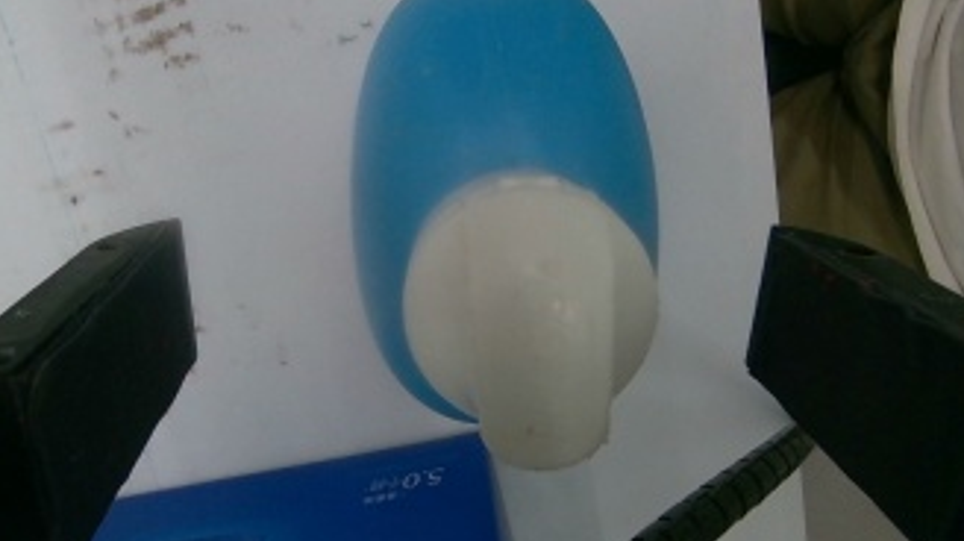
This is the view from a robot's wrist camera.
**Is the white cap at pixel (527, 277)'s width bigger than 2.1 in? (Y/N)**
N

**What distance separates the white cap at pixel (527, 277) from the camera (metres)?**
about 0.071 m

